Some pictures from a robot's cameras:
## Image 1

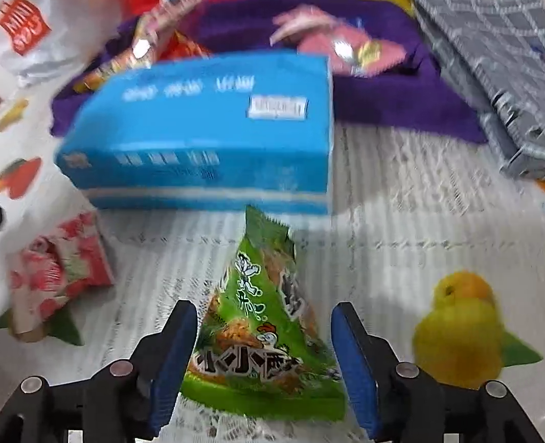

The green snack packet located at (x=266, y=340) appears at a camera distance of 10.2 cm.
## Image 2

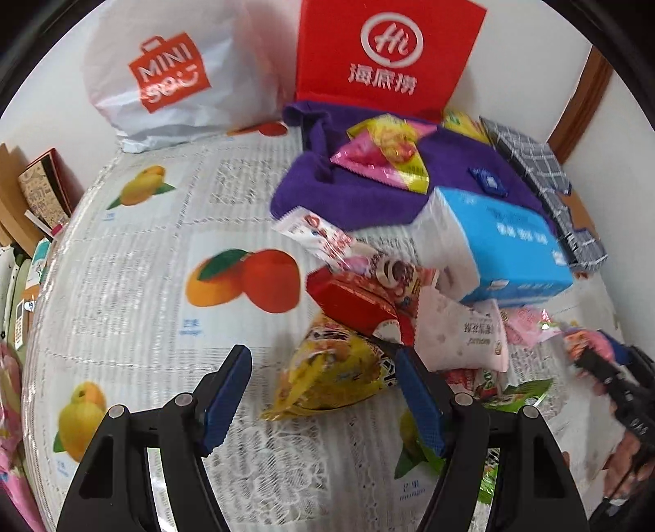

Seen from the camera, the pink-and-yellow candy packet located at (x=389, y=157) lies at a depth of 21.5 cm.
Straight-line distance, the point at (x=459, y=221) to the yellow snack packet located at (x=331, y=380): 13.0 cm.
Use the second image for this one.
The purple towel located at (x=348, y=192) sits 17.6 cm from the camera.
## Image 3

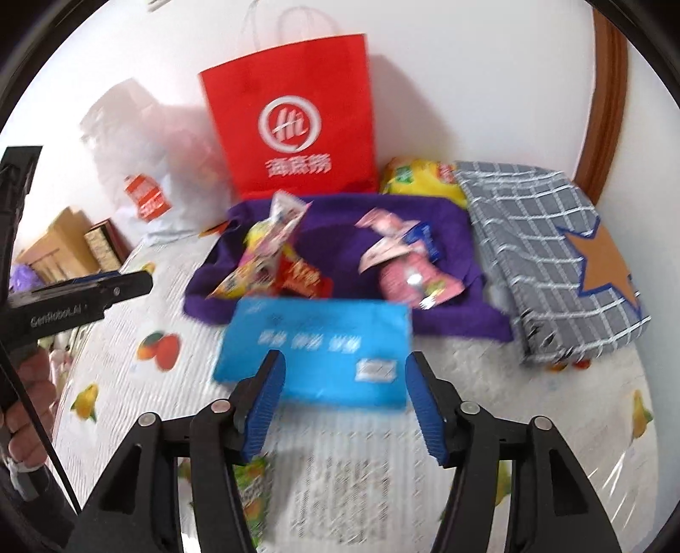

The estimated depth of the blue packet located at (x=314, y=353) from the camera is 18.5 cm.
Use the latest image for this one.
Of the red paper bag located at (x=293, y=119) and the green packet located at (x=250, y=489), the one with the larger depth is the red paper bag.
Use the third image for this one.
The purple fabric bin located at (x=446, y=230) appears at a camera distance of 31.7 cm.
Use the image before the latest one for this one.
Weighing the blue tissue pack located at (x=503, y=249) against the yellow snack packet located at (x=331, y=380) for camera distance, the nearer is the yellow snack packet.
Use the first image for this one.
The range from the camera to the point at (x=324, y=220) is 16.8 cm.
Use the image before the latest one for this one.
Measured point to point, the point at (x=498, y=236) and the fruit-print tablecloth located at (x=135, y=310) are 26.5 cm apart.
